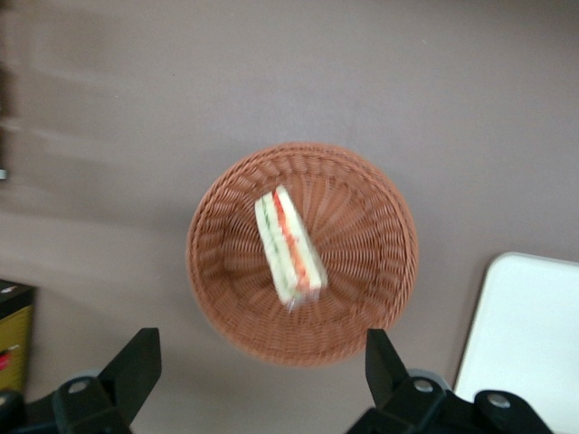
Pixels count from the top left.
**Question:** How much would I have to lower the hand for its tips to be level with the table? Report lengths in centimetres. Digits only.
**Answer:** 33.1

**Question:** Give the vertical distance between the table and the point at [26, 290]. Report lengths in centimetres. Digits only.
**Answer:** 2.1

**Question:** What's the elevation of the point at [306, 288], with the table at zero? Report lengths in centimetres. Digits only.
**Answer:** 12.7

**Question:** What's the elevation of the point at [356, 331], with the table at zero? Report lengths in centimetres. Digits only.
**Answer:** 4.2

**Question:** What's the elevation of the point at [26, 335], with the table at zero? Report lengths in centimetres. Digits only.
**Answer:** 1.6

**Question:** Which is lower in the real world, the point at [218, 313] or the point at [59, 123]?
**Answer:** point at [59, 123]

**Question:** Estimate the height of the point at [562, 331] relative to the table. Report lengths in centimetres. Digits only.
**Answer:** 0.0

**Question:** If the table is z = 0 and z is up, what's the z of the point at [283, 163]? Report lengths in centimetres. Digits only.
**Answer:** 3.9

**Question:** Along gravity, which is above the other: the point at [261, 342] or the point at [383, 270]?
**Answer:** point at [261, 342]

